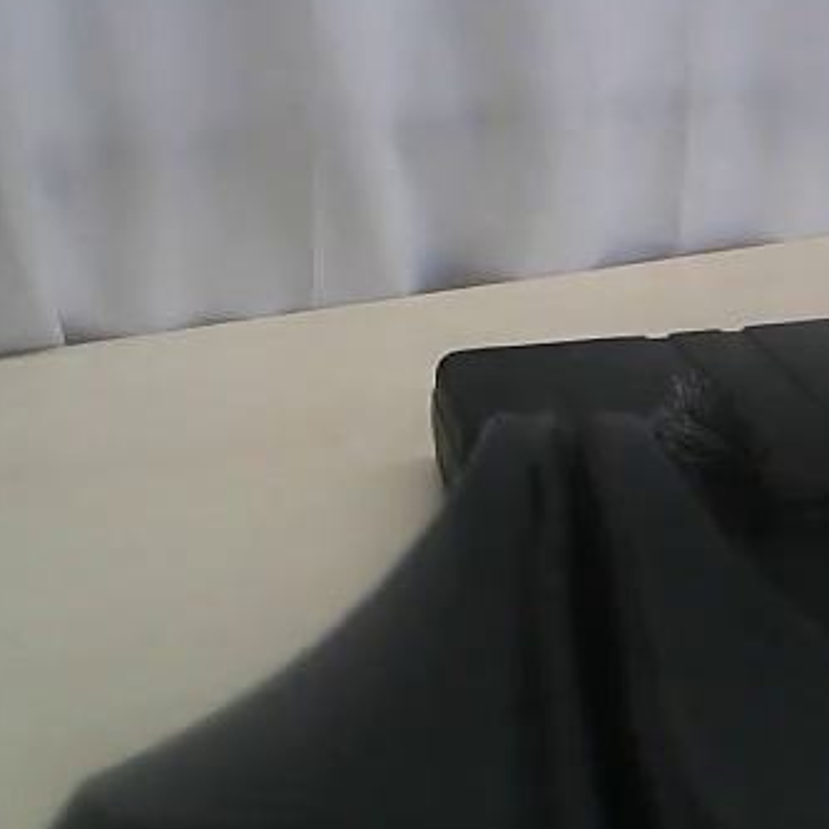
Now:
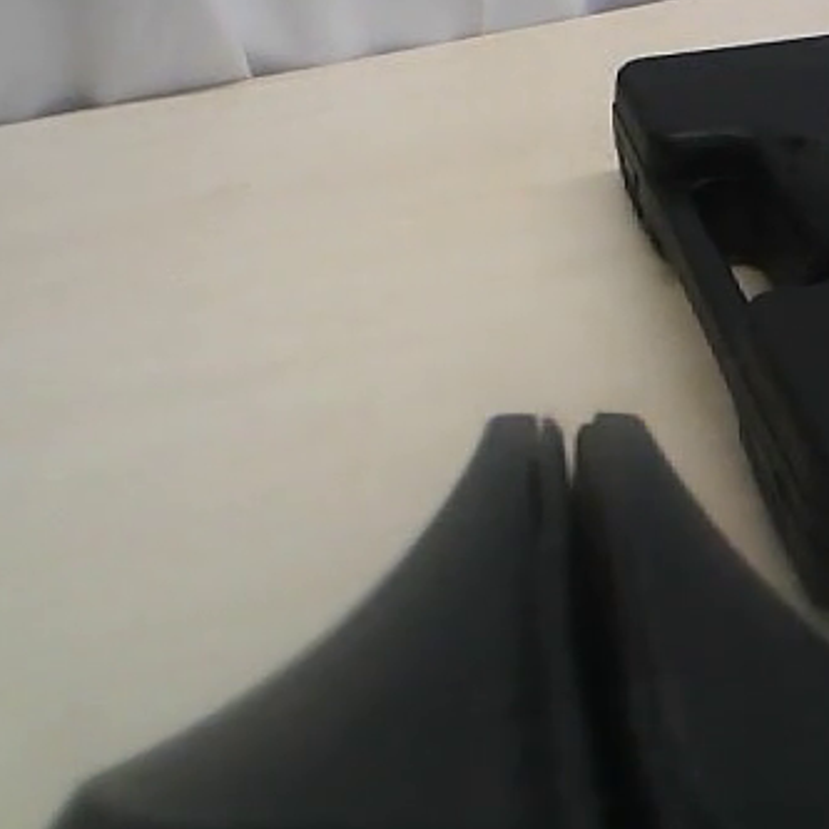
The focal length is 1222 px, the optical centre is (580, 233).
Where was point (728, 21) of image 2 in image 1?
[549, 308]
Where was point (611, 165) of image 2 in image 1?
[427, 452]
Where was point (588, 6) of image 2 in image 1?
[416, 286]
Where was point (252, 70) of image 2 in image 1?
[66, 338]
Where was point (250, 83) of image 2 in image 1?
[62, 351]
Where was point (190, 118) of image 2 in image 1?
out of view
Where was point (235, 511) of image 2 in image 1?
out of view
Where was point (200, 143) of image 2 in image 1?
[1, 413]
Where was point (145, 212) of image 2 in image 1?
out of view
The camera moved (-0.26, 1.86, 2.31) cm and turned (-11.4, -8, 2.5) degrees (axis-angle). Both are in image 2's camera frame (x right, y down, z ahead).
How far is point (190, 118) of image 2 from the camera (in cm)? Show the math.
Match in image 1: out of view, so can't triangulate
Depth ≈ 63.2 cm
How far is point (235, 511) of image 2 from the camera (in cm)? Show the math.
Match in image 1: out of view, so can't triangulate
Depth ≈ 38.6 cm
